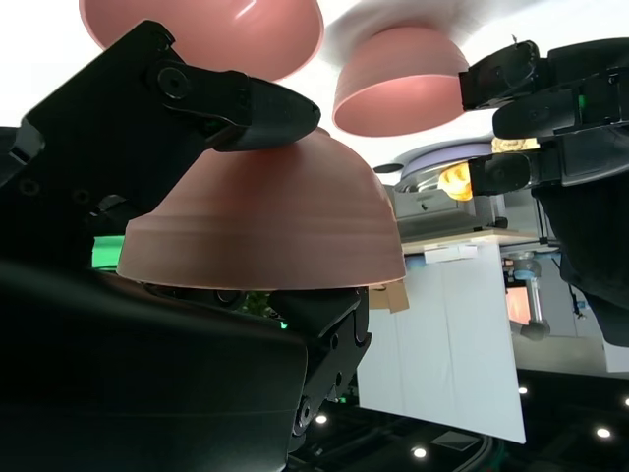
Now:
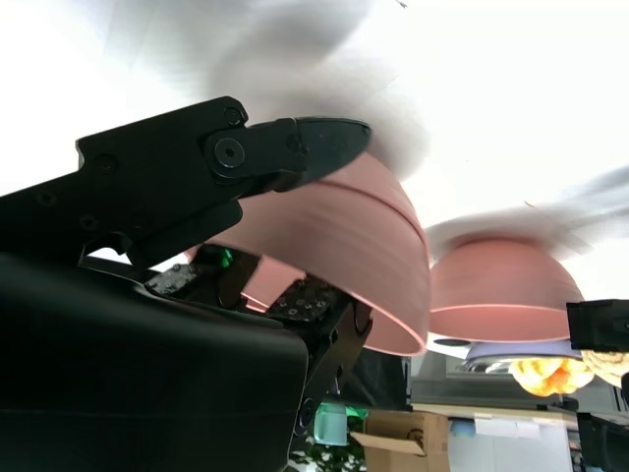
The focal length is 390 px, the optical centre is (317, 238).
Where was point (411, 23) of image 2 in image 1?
out of view
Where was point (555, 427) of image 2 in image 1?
[490, 244]
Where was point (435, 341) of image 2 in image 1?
[373, 170]
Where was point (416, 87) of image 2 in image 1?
out of view
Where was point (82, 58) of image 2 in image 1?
out of view
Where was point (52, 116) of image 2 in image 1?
out of view
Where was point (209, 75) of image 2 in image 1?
out of view
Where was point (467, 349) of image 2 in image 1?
[401, 172]
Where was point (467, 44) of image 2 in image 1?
out of view
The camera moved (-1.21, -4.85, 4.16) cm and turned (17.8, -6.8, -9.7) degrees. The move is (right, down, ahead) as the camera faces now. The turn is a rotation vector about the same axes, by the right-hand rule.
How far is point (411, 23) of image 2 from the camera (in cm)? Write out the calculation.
Match in image 1: out of view, so can't triangulate
Depth ≈ 14.2 cm
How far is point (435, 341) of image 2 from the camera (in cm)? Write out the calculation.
Match in image 1: (373, 170)
Lens distortion: small
Corrected for the turn = (373, 170) rotated by (-17.8, 6.8, 9.7) degrees = (422, 306)
Shift in y = 306 - 341 = -35 px
Pixels from centre = 306 - 238 = 68 px
Depth = (focal length × move down - pixels from centre × move ahead) / shift = (390 × (-4.85) - 68 × 4.16) / (-35) = (-1891.5 - 282.88) / (-35) = -2174.38 / (-35) = 62.1 cm
